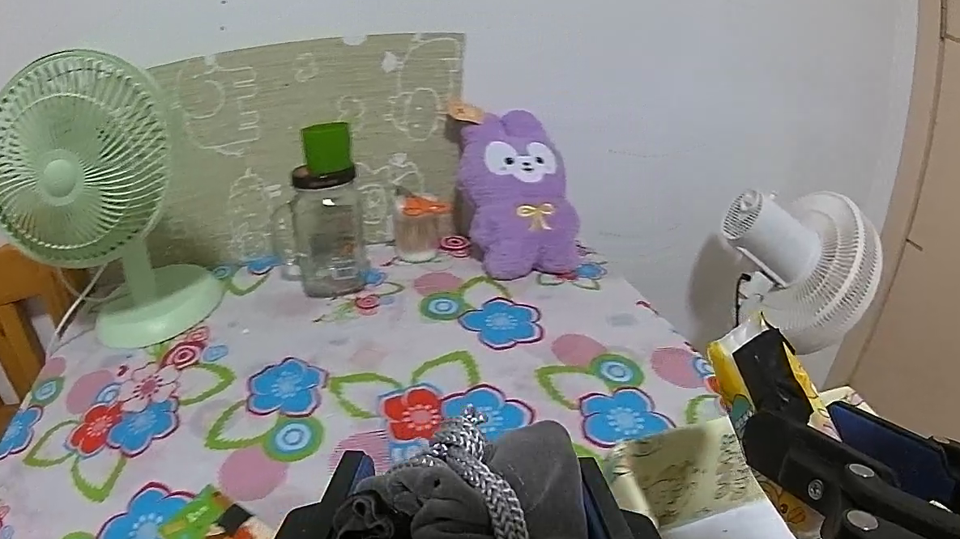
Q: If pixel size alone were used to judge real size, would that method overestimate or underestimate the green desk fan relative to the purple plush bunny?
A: overestimate
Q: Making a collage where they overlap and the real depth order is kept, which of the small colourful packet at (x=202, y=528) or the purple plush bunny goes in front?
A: the small colourful packet
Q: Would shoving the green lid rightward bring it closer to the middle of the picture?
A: yes
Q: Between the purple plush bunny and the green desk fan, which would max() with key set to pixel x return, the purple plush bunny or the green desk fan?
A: the purple plush bunny
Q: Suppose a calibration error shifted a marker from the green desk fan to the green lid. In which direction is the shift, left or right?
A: right
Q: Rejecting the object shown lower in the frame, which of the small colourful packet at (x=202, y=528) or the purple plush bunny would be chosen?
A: the purple plush bunny
